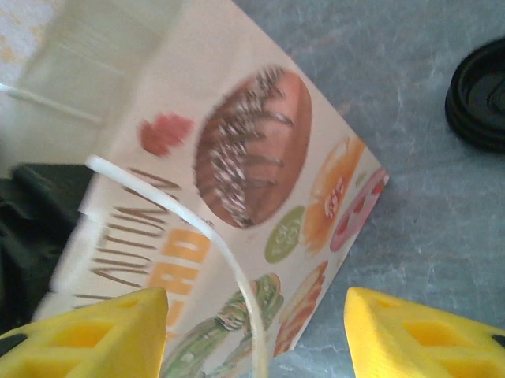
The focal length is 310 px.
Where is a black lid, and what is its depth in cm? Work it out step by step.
Location: (476, 96)
Edge pixels: (475, 50), (475, 146)
Size in pixels = 146 - 50 = 96 px
Physical size ≈ 7.7 cm
Depth = focal length · physical size / size in pixels = 310 · 7.7 / 96 = 24.9 cm
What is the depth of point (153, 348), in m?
0.082
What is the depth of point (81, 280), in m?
0.118
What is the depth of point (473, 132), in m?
0.247
